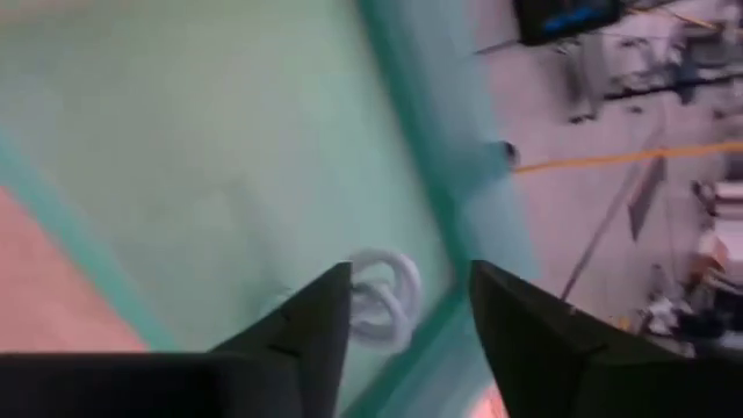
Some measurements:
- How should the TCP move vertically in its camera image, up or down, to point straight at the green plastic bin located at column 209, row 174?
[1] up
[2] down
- [1] up
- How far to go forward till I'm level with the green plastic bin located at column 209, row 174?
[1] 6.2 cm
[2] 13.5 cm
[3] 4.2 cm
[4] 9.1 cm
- [1] 6.2 cm
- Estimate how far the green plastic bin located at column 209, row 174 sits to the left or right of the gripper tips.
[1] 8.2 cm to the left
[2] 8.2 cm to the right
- [1] 8.2 cm to the left
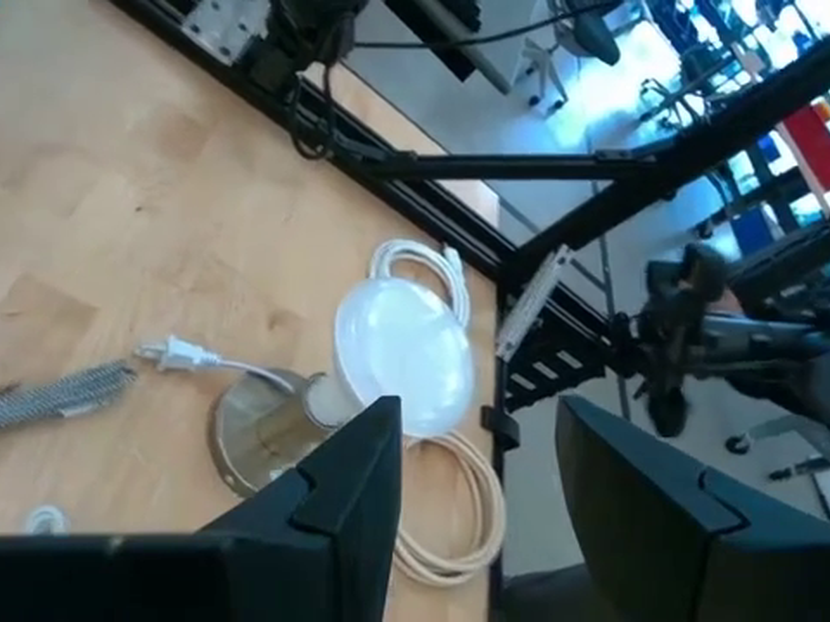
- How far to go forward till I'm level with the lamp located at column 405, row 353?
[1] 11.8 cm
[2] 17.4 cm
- [2] 17.4 cm
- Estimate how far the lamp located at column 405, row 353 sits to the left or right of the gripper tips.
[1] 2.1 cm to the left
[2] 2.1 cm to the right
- [1] 2.1 cm to the left
